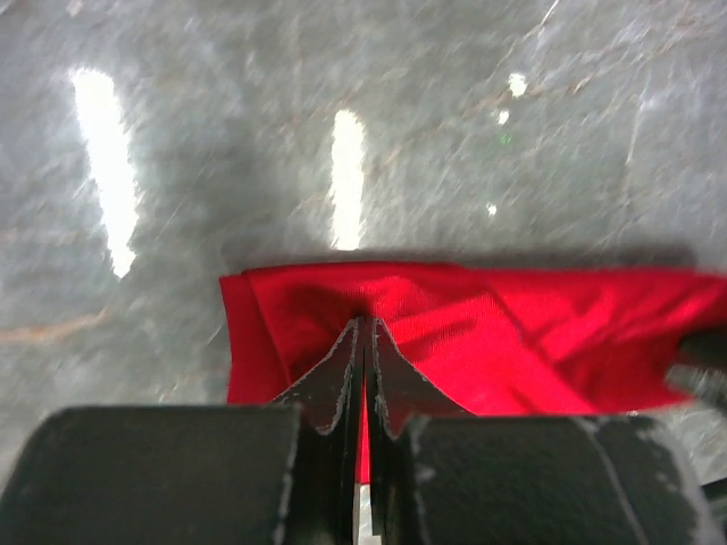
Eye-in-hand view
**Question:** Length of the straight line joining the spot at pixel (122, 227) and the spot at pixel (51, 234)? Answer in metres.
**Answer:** ~0.017m

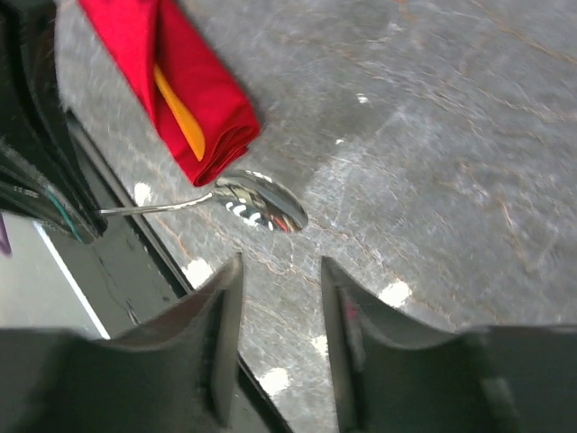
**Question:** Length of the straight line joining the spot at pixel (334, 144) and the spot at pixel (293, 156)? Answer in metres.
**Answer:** ~0.036m

